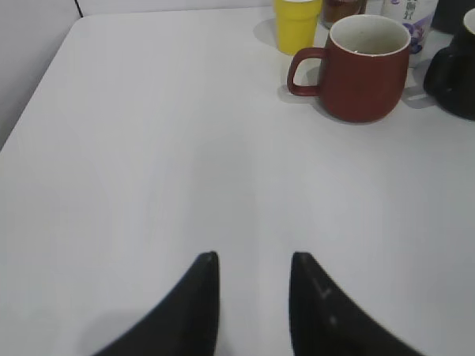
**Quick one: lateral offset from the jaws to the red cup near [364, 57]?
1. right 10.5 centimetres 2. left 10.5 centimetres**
1. right 10.5 centimetres

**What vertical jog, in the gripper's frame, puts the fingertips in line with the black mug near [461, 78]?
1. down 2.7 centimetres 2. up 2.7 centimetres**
2. up 2.7 centimetres

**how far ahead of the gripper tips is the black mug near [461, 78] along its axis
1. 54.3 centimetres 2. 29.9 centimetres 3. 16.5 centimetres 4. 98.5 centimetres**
2. 29.9 centimetres

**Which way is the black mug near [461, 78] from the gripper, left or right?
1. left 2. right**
2. right

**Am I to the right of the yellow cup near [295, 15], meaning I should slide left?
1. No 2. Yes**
1. No

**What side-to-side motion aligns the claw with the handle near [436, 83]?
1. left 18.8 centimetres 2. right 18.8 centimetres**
2. right 18.8 centimetres

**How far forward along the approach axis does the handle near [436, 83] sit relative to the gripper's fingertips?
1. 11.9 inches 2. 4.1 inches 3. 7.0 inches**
1. 11.9 inches

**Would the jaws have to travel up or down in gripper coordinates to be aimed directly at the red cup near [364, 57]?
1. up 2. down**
1. up

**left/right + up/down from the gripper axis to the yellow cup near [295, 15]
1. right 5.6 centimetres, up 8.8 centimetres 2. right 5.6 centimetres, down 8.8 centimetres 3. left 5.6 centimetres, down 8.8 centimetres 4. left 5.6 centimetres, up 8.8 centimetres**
1. right 5.6 centimetres, up 8.8 centimetres

